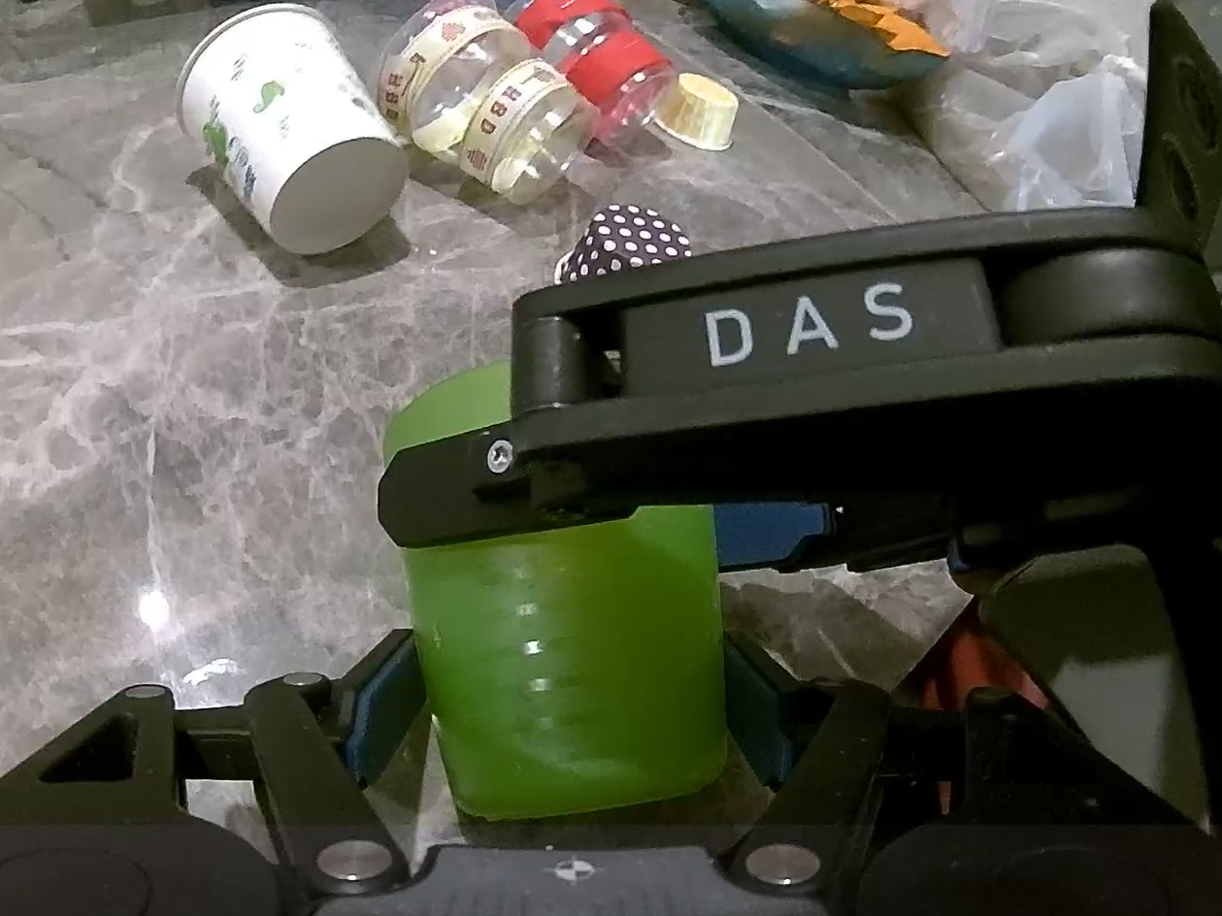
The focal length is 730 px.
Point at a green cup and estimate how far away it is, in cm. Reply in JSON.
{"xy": [569, 652], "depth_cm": 11.9}
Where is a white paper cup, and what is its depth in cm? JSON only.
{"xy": [273, 96], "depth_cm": 19.3}
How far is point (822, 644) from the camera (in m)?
0.205
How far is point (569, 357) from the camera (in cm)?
7.0
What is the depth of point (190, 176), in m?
0.239
